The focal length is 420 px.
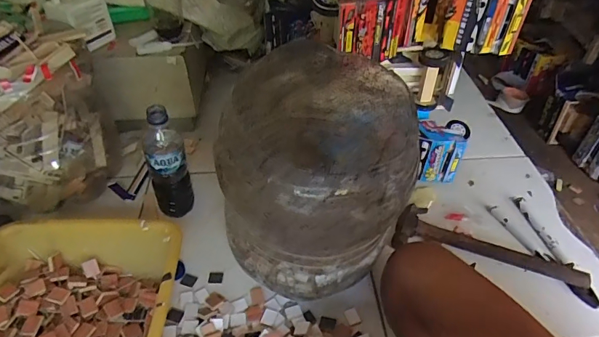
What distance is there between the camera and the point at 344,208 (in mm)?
412

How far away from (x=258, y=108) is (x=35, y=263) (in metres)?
0.401

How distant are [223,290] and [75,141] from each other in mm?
350

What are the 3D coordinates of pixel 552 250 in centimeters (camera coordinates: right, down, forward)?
(42.2, 13.8, 69.9)

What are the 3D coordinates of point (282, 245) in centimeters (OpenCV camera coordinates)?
(-2.0, 8.9, 48.2)

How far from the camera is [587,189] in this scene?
0.997 m

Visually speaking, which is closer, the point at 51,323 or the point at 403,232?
the point at 51,323

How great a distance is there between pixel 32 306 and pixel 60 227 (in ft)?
0.355

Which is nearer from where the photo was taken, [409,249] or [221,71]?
[409,249]

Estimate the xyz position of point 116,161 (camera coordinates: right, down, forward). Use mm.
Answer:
(-372, -14, 853)

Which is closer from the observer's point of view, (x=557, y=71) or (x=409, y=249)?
(x=409, y=249)

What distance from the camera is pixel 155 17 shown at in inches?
32.47

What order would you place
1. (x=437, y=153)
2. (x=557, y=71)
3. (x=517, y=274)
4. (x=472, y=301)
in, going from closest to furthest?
(x=472, y=301), (x=517, y=274), (x=437, y=153), (x=557, y=71)

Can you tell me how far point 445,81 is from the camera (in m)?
0.784

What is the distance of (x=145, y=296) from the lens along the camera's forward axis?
60.4 cm

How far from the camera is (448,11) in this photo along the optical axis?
61.9 centimetres

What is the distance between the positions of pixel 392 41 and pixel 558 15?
966 mm

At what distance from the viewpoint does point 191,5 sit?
2.934 ft

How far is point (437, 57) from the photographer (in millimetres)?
711

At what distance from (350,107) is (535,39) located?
3.262ft

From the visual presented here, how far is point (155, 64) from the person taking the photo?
0.810 m

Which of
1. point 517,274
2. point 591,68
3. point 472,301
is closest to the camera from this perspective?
point 472,301

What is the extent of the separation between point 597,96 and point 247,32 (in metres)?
0.901
